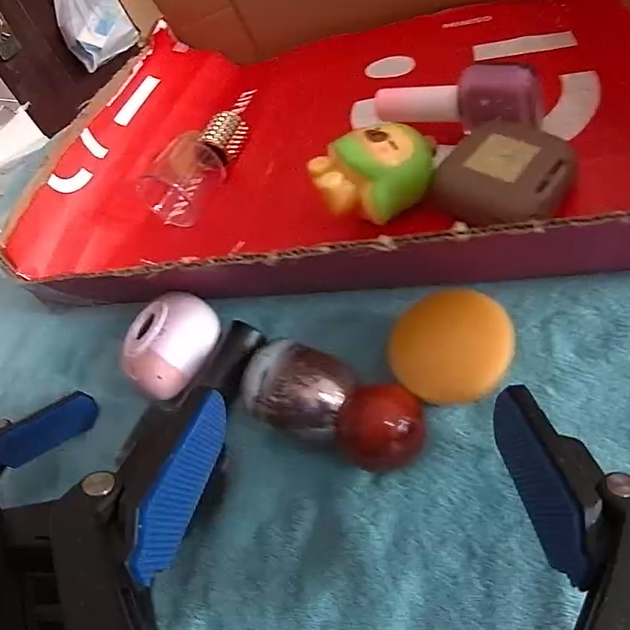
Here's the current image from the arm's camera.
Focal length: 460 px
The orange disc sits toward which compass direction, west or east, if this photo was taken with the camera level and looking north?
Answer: east
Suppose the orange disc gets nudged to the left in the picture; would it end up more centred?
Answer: yes
